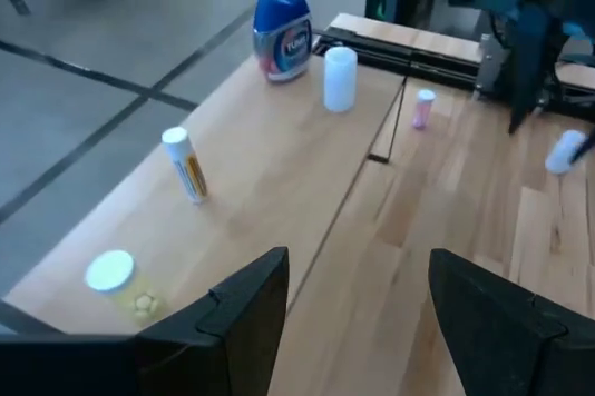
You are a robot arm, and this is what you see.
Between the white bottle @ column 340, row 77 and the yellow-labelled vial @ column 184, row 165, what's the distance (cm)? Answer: around 17.7 cm
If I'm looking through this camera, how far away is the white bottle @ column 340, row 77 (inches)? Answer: around 14.3 in
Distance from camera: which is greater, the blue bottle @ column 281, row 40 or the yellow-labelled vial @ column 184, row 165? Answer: the blue bottle
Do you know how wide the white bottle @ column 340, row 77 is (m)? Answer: around 0.033 m
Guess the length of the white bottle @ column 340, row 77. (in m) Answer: around 0.068 m
